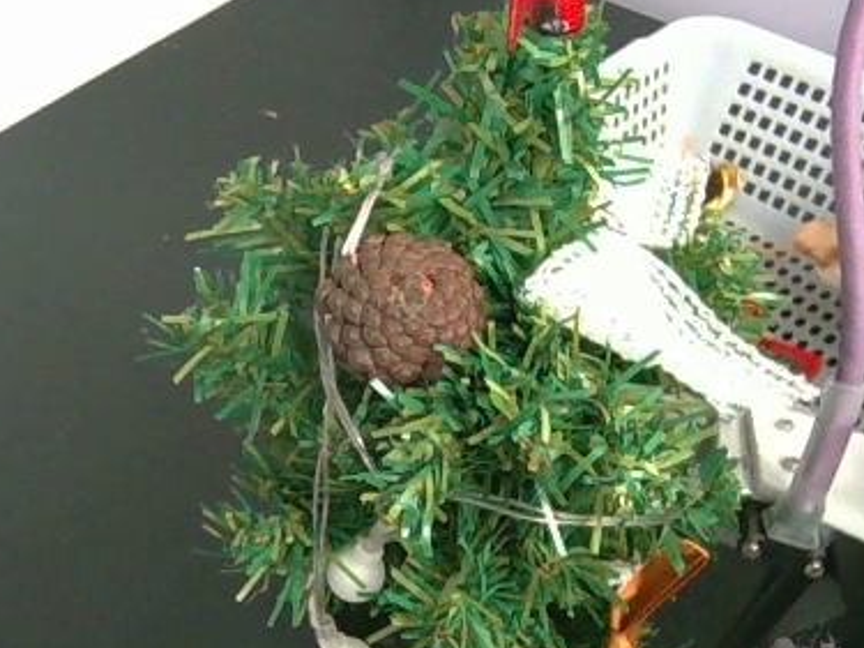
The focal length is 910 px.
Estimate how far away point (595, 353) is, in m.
0.205
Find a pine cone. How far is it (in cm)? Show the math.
Position in the image: (406, 300)
Edges: (343, 360), (457, 253)
Size in pixels = √((457 − 343)² + (360 − 253)²) = 156 px
Real size ≈ 3.7 cm
Depth = focal length × real size ÷ size in pixels = 910 × 3.7 ÷ 156 = 21.6 cm
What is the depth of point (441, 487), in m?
0.201
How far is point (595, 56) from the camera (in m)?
0.207
